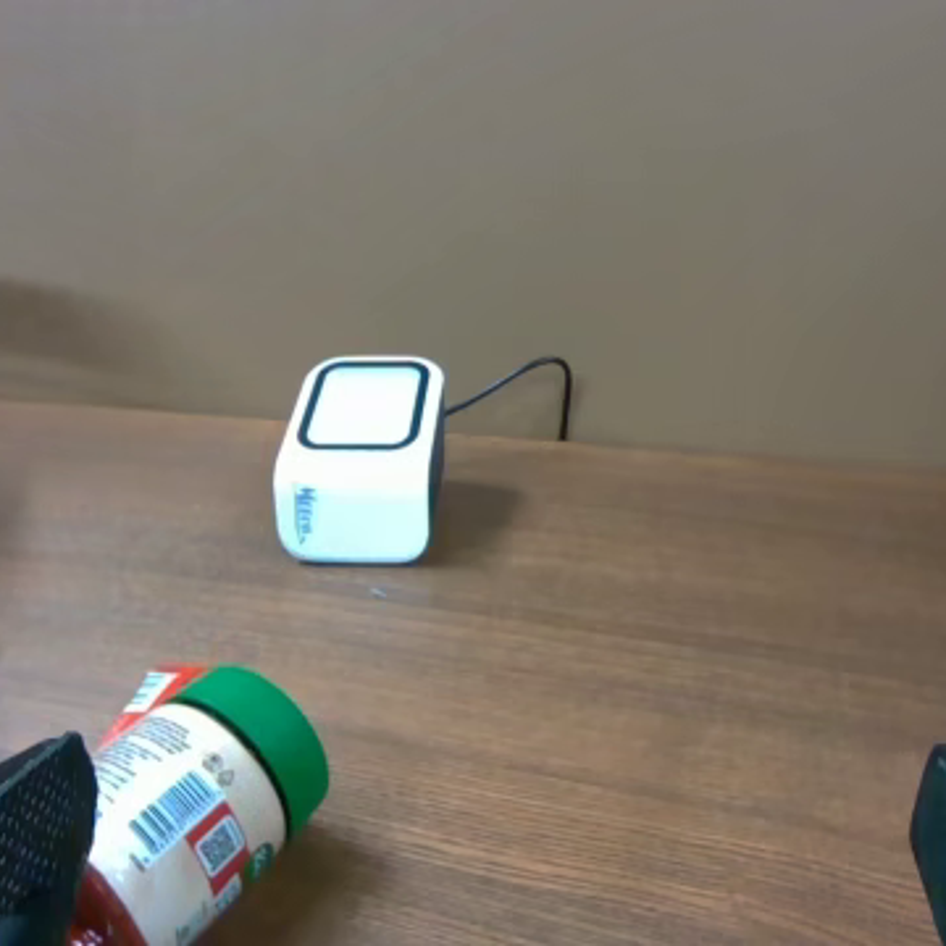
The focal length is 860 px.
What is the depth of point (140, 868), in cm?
23.4
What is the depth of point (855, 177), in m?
0.528
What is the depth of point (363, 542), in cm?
49.0
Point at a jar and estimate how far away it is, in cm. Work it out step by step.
Location: (211, 773)
Edge pixels: (103, 747), (247, 882)
Size in pixels = sqrt((247 - 103)^2 + (882 - 747)^2) = 197 px
Physical size: about 6.1 cm
Distance from the camera = focal length * physical size / size in pixels = 860 * 6.1 / 197 = 26.6 cm
